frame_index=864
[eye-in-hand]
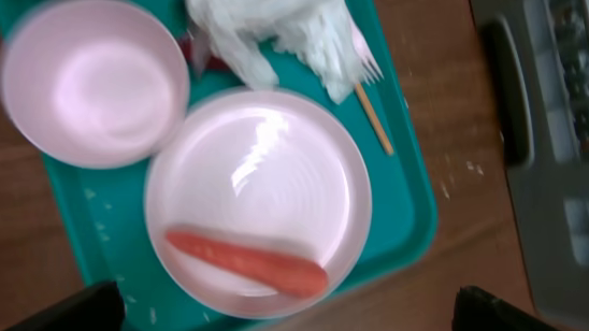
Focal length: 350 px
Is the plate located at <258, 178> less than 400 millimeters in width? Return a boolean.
true
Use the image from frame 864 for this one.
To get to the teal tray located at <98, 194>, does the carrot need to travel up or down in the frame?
up
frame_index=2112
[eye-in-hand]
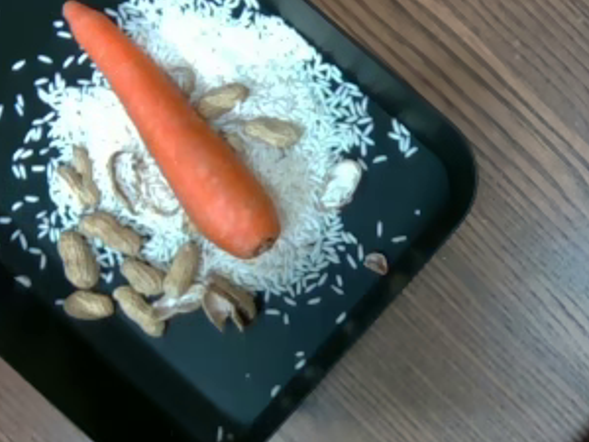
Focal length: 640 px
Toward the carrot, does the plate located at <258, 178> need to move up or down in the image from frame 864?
down
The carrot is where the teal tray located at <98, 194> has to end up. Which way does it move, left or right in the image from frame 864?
right
